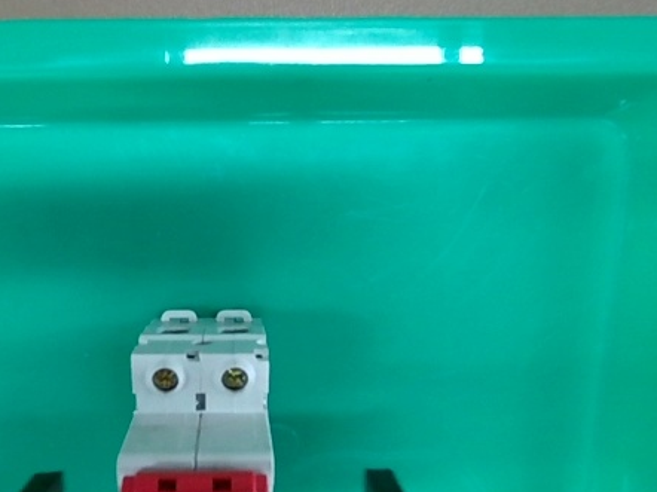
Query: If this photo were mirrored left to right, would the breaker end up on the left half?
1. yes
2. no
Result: 2
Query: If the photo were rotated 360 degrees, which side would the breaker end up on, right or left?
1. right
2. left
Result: 2
